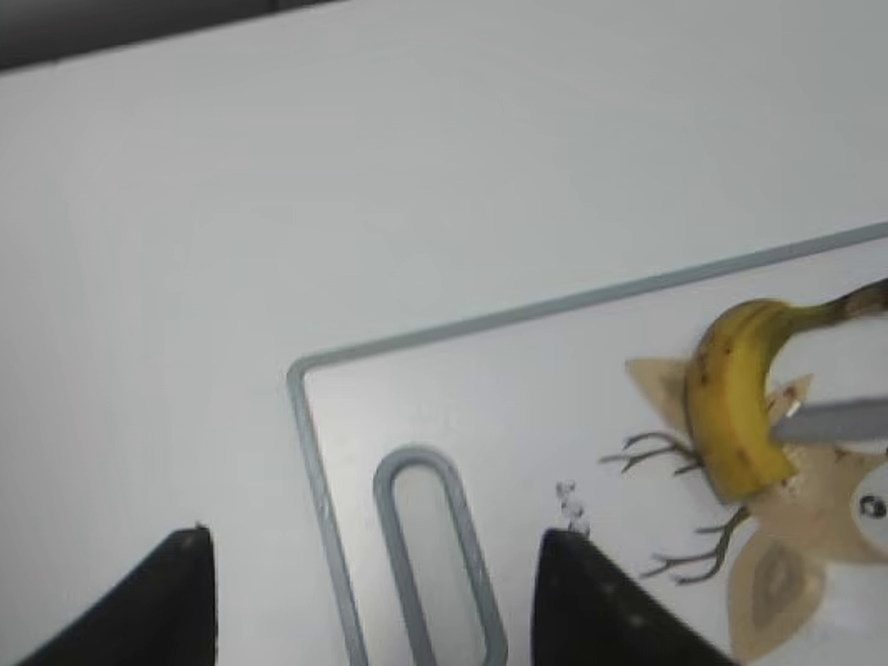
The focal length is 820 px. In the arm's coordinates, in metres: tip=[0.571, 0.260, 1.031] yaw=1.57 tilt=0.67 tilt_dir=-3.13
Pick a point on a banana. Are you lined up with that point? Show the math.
Banana: pixel (738, 392)
Spot straight below the gripper: (367, 625)
Error right in the picture ≈ 0.156 m
Error up in the picture ≈ 0.096 m
Picture right, in the arm's axes = (cos(yaw), sin(yaw)) = (cos(1.57), sin(1.57)) = (0.001, 1.000)
Picture up, in the arm's axes = (-sin(yaw), cos(yaw)) = (-1.000, 0.001)
Move = error right × picture right + error up × picture up = 0.156 × (0.001, 1.000) + 0.096 × (-1.000, 0.001) = (-0.096, 0.156) m
New position = tip + move = (0.571, 0.260) + (-0.096, 0.156) = (0.475, 0.416) m
Distance to move = √((-0.096)² + 0.156²) = 0.183 m
Lined up (within 0.02 m)? 0.183 ≥ 0.02, so no
